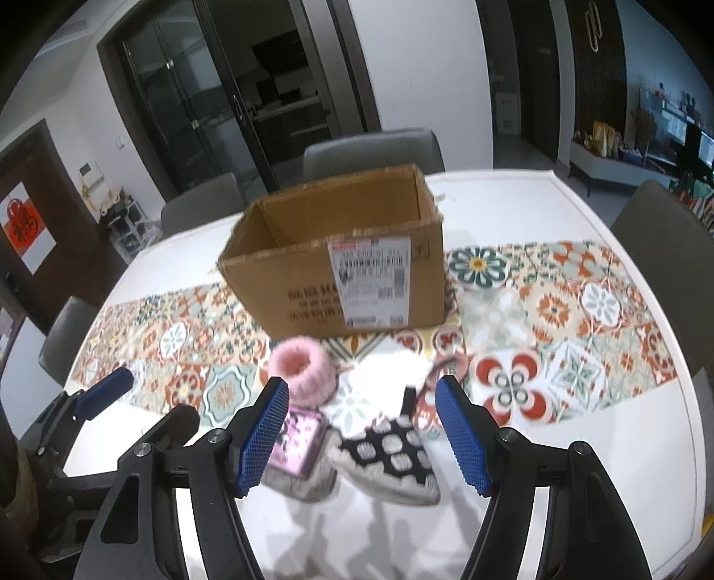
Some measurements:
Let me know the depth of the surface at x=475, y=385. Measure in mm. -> 271
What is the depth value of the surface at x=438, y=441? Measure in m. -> 0.244
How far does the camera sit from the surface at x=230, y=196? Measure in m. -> 0.712
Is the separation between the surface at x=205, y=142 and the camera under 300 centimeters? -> Yes.
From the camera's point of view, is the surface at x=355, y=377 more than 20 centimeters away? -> Yes.
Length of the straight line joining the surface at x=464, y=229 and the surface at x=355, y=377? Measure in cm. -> 31.2
